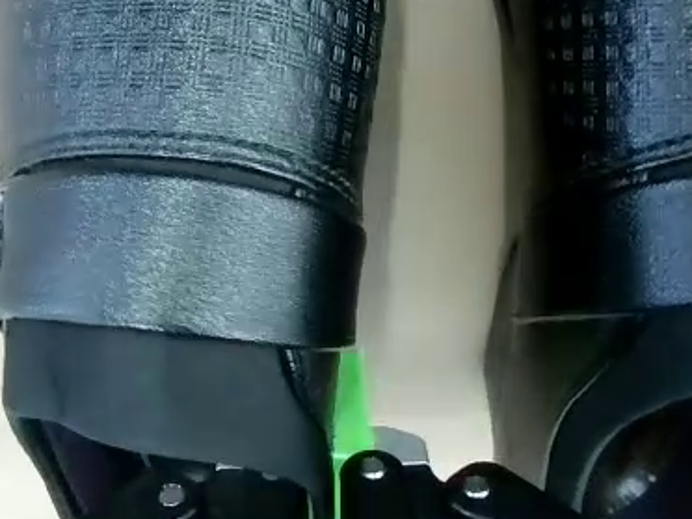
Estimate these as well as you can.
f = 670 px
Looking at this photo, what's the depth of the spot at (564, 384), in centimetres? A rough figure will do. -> ~12 centimetres
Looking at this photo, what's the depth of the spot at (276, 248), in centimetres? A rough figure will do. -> ~10 centimetres
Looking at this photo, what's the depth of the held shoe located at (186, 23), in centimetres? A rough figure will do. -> ~9 centimetres
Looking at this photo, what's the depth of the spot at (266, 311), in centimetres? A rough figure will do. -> ~10 centimetres
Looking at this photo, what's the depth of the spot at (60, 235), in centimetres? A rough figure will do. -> ~9 centimetres
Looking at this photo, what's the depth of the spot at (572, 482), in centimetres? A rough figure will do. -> ~12 centimetres
